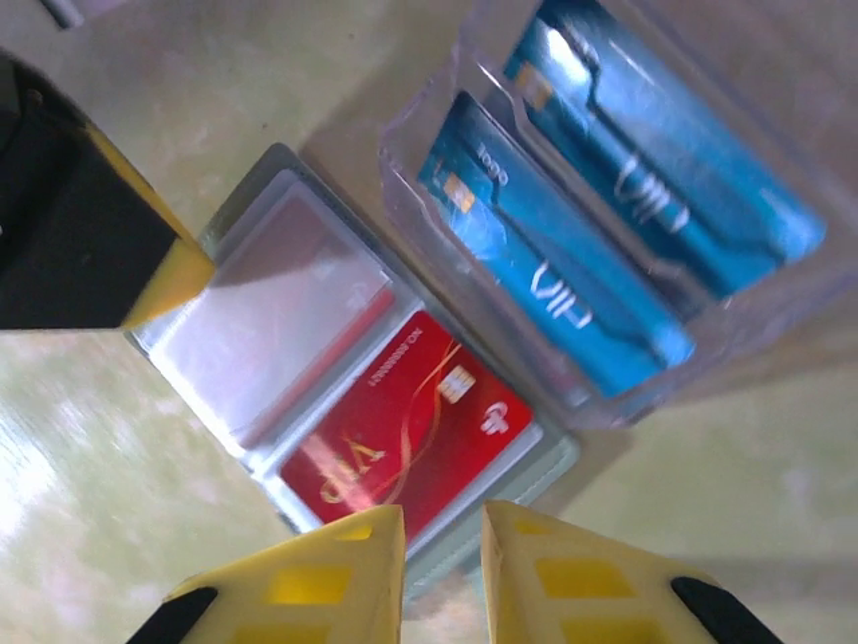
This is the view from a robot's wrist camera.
What direction should the gripper shift laterally to get closer to the case seen at [329, 372]?
=> left
Across the image, toward the blue credit card seen at [543, 251], which way does the case seen at [329, 372] need to go? Left or right?
=> right
Up or down in the image: which way must the blue credit card seen at [543, 251] move to reach the case seen at [329, 372]?
=> down
Image-space vertical direction needed to move the blue credit card seen at [543, 251] onto the red credit card seen at [426, 416]: up or down?
=> down
